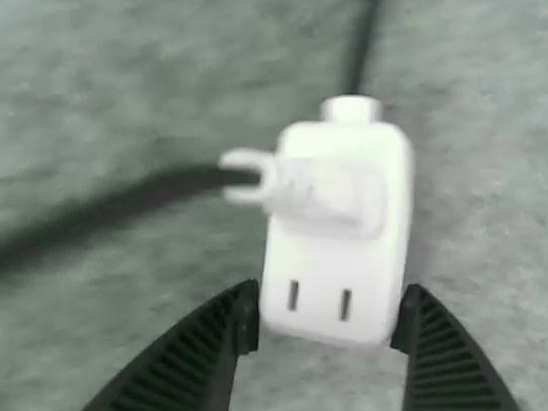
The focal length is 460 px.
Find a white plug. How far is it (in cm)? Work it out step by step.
Location: (325, 259)
Edge pixels: (317, 121), (317, 340)
Apparent size = 340 - 121 = 219 px
Real size ≈ 5.4 cm
Distance = focal length · real size / apparent size = 460 · 5.4 / 219 = 11.3 cm
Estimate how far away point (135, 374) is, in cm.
9.0
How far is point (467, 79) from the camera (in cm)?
13.6
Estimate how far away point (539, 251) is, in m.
0.146
